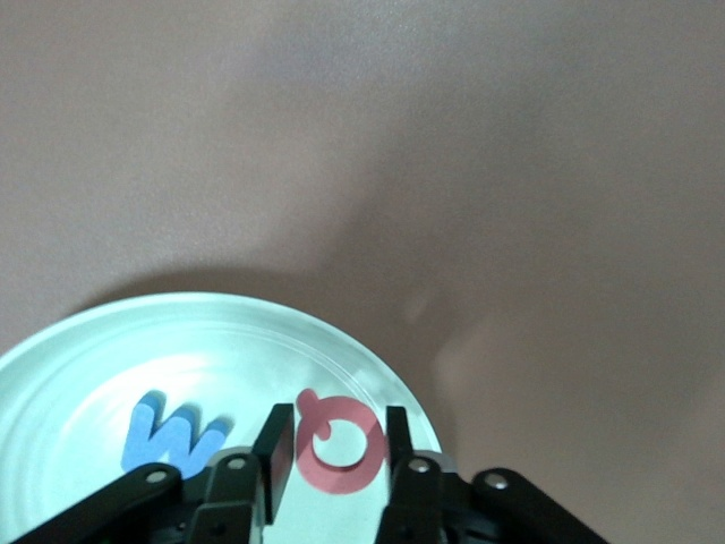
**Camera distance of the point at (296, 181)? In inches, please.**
approx. 6.9 inches

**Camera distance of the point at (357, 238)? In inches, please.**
approx. 7.2 inches

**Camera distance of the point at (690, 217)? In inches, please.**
approx. 8.0 inches

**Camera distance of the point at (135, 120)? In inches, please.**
approx. 6.4 inches

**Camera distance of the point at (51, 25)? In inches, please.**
approx. 6.1 inches

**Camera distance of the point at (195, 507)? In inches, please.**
approx. 4.2 inches

